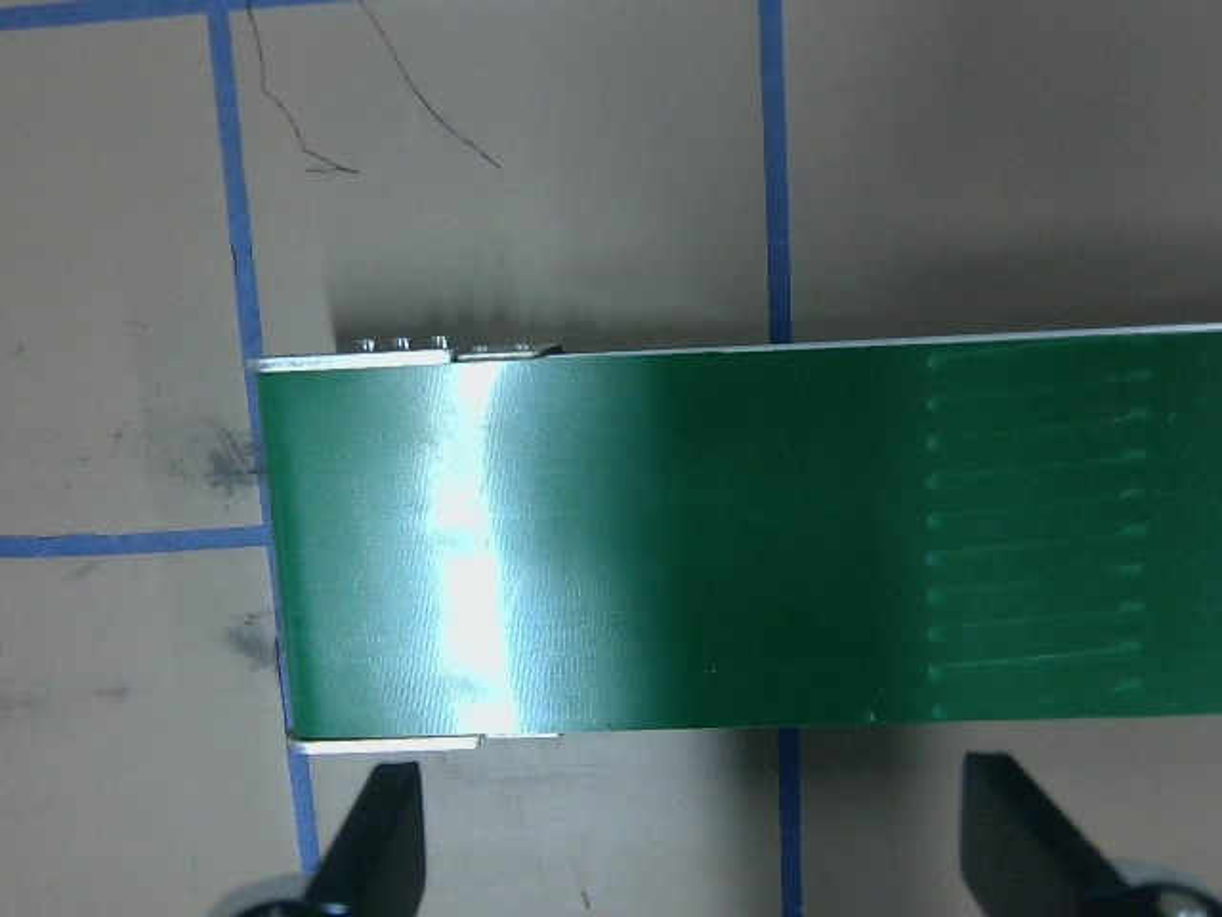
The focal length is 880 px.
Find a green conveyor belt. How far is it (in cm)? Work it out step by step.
Pixel: (961, 530)
Edges: (739, 353), (753, 725)
Span in pixels = sqrt((753 - 739)^2 + (725 - 353)^2) = 372 px
Actual span ≈ 14.7 cm
Distance = focal length * actual span / span in pixels = 880 * 14.7 / 372 = 34.8 cm
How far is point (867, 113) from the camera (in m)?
0.385
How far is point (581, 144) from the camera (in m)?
0.393
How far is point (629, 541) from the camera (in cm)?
34.7
